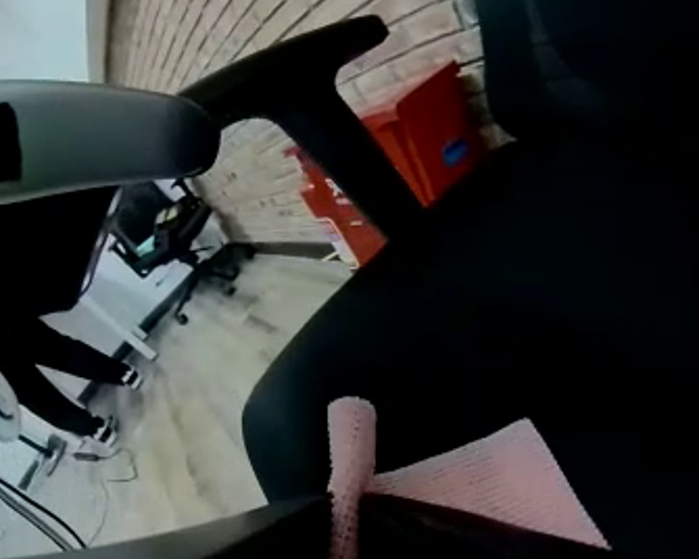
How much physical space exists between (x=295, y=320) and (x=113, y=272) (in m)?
1.555

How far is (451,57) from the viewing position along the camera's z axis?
1.740 ft

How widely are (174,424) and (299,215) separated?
1.035 meters

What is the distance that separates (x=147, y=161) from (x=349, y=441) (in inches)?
4.16

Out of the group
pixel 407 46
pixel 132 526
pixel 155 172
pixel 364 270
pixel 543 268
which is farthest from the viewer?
pixel 132 526

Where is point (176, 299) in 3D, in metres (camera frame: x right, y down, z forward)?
(-1.261, 0.114, 2.140)

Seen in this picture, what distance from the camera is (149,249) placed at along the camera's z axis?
173.0cm

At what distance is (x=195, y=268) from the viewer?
1.970 m

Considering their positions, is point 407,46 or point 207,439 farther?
point 207,439

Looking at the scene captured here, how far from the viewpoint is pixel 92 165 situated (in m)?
0.067

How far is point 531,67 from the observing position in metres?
0.294

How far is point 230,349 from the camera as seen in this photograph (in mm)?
1337

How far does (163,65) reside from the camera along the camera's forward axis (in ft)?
3.742

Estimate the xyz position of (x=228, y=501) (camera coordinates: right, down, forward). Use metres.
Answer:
(-0.341, 0.604, 0.706)

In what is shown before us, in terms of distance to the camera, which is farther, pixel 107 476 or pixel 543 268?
pixel 107 476

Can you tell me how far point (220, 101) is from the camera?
0.185 meters

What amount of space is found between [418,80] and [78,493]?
7.193ft
